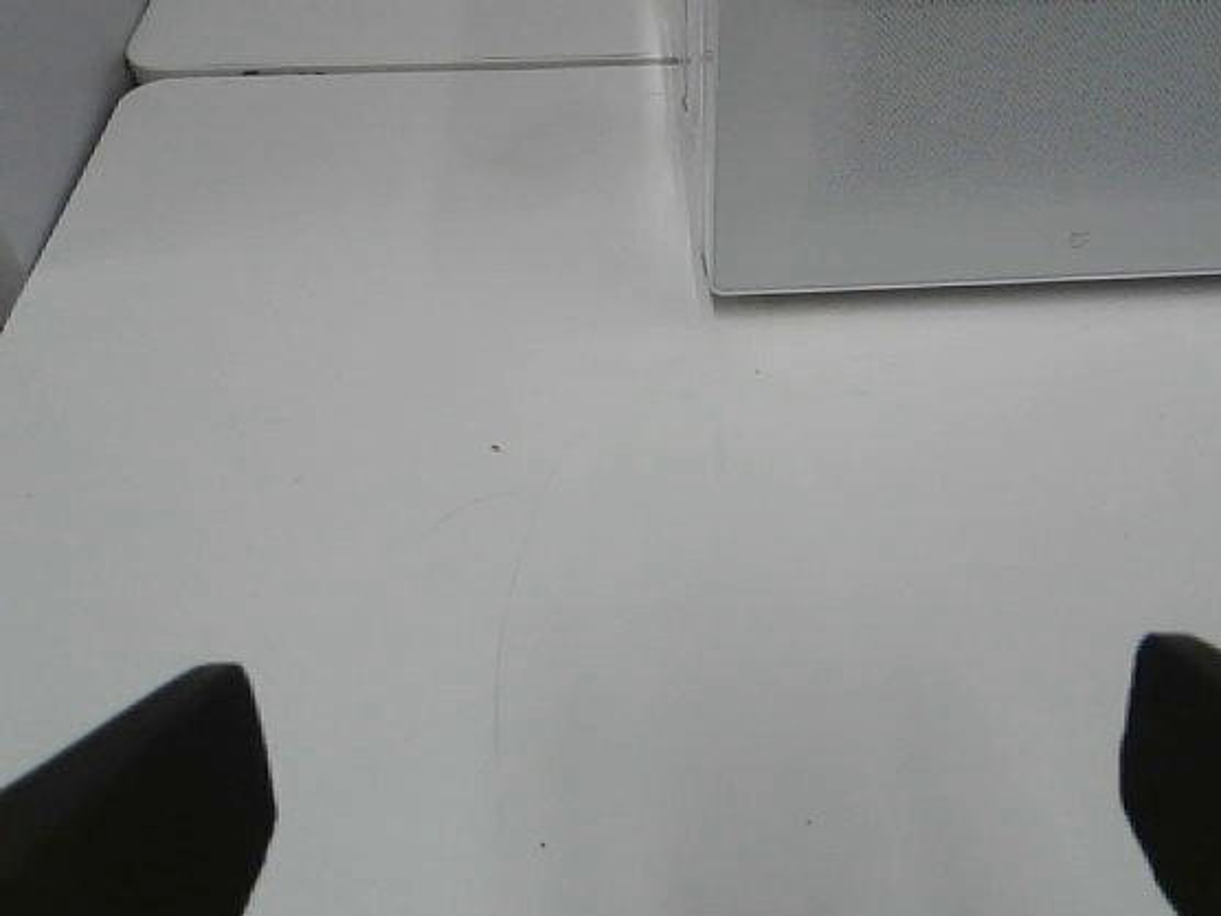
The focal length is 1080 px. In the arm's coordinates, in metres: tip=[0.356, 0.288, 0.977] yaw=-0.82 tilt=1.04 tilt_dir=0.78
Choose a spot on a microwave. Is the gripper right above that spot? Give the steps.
Microwave: pixel (1033, 154)
Spot straight below the gripper: below the image
Gap right in the image: about 0.146 m
Gap up in the image: about 0.367 m
Image right, in the arm's axes = (cos(yaw), sin(yaw)) = (cos(-0.82), sin(-0.82)) = (0.682, -0.731)
Image up, in the arm's axes = (-sin(yaw), cos(yaw)) = (0.731, 0.682)
Move = gap right * image right + gap up * image up = 0.146 * (0.682, -0.731) + 0.367 * (0.731, 0.682) = (0.368, 0.144) m
New position = tip + move = (0.356, 0.288) + (0.368, 0.144) = (0.724, 0.432) m
Length of the move = sqrt(0.368^2 + 0.144^2) = 0.395 m
Lined up (within 0.02 m)? 0.395 >= 0.02, so no
